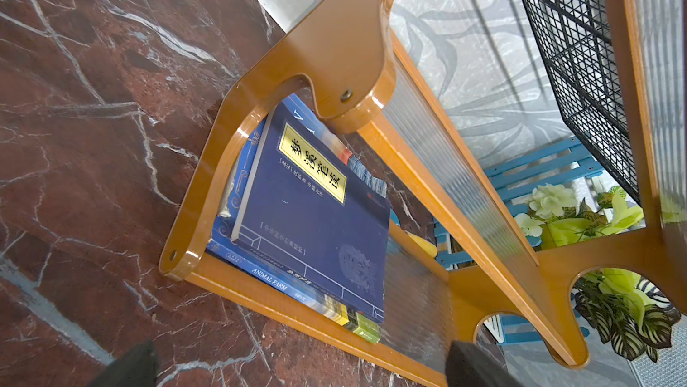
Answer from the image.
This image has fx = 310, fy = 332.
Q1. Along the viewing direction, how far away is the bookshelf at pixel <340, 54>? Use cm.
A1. 16.3 cm

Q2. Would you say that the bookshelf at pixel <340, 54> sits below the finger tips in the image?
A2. no

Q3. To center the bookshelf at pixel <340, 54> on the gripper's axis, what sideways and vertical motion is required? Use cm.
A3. 2.1 cm right, then 7.3 cm up

